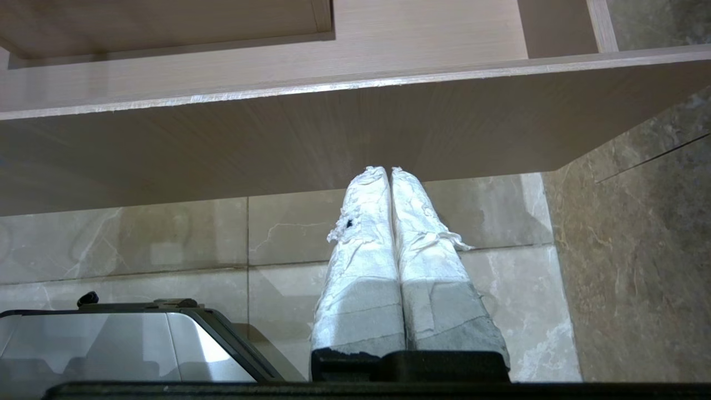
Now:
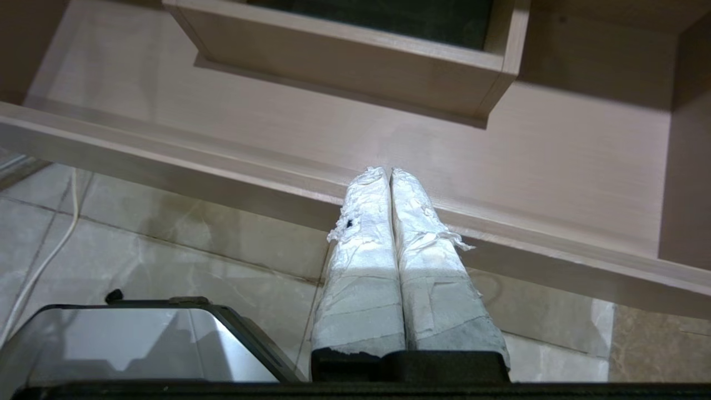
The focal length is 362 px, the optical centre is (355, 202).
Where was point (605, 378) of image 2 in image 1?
[557, 262]
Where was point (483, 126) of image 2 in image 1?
[332, 37]
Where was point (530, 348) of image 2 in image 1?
[477, 258]
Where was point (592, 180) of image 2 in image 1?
[454, 56]
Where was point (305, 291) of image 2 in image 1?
[236, 280]
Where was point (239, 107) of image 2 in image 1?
[75, 97]
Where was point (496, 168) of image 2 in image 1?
[357, 75]
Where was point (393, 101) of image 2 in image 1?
[234, 43]
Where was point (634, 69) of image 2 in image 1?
out of view
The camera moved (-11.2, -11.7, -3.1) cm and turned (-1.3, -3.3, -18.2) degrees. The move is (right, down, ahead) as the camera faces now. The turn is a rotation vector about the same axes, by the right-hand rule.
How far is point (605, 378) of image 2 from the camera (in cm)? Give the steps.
Match in image 1: (557, 262)
Lens distortion: small
Corrected for the turn = (557, 262) rotated by (1.3, 3.3, 18.2) degrees = (555, 320)
Disparity in y = 320 - 378 = -58 px
Pixels from centre = 320 - 202 = 118 px
Depth = (focal length * move down - pixels from centre * move ahead) / disparity = (362 * (-11.7) - 118 * (-3.1)) / (-58) = (-4235.4 - (-365.8)) / (-58) = -3869.6 / (-58) = 66.7 cm
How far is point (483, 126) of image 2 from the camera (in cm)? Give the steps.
Match in image 1: (332, 37)
Lens distortion: small
Corrected for the turn = (332, 37) rotated by (1.3, 3.3, 18.2) degrees = (407, 31)
Disparity in y = 31 - 126 = -95 px
Pixels from centre = 31 - 202 = -171 px
Depth = (focal length * move down - pixels from centre * move ahead) / disparity = (362 * (-11.7) - (-171) * (-3.1)) / (-95) = (-4235.4 - 530.1) / (-95) = -4765.5 / (-95) = 50.2 cm
